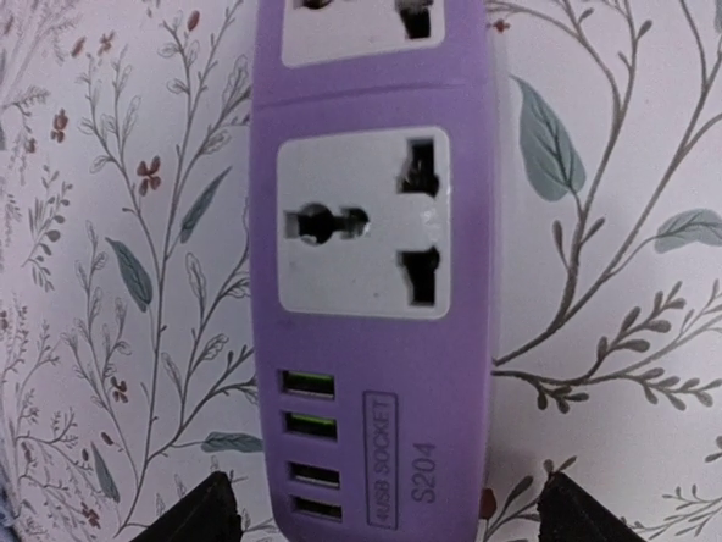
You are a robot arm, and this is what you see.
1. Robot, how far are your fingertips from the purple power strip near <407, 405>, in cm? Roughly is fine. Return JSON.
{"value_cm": 3}
